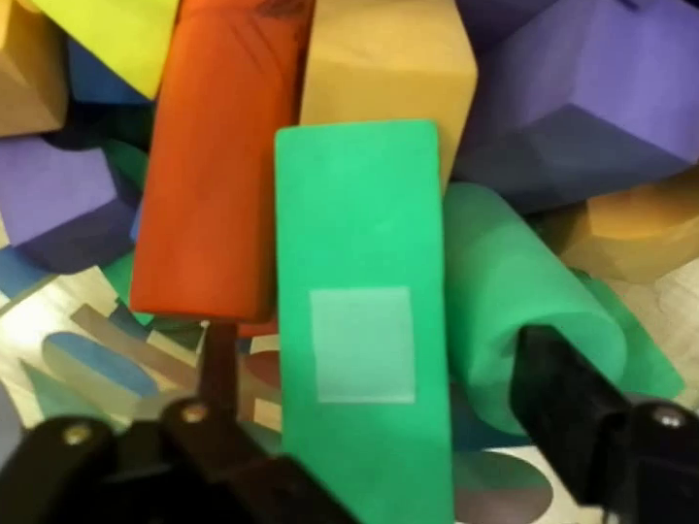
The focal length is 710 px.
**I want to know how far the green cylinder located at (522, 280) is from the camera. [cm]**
17.1

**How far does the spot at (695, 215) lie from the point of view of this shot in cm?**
22.5

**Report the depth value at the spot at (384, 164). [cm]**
16.2

